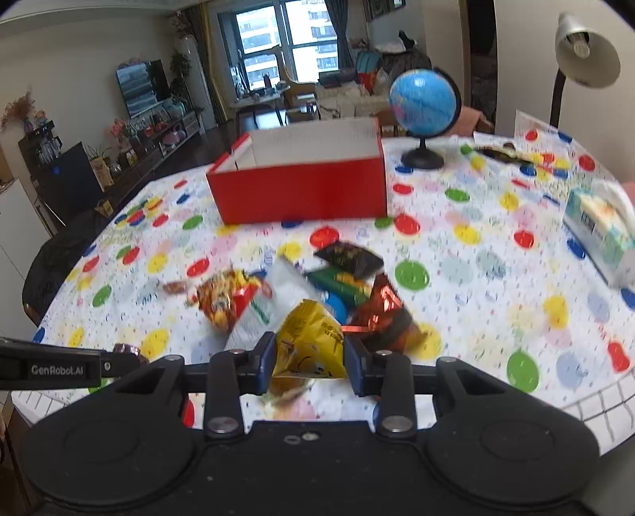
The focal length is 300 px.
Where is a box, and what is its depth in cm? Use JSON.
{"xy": [305, 171], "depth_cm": 40.3}
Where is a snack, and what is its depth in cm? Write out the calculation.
Position in the image: (356, 260)
Endpoints: (342, 270), (356, 245)
Size in the image = √((356 - 342)² + (270 - 245)²) = 29 px
Physical size ≈ 3.5 cm
Depth = focal length × physical size / size in the image = 300 × 3.5 / 29 = 36.2 cm
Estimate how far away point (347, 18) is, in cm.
334.1
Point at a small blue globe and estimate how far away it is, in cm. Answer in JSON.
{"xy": [422, 95], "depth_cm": 44.2}
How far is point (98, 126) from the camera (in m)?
2.307
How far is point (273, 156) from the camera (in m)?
0.608
